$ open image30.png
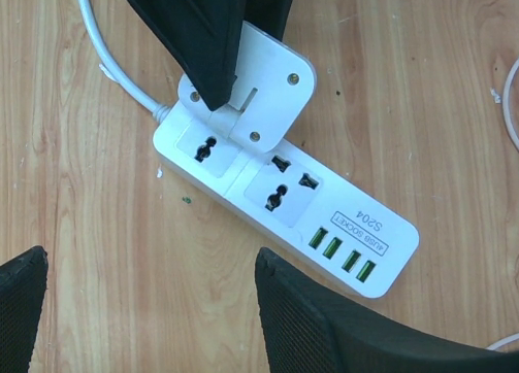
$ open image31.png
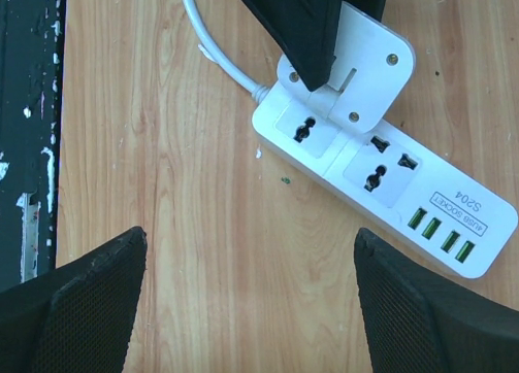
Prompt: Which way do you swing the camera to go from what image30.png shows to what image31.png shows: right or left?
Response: left

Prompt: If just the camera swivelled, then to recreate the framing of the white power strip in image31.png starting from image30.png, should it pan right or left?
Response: left

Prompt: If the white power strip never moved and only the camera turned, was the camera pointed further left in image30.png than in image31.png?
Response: no

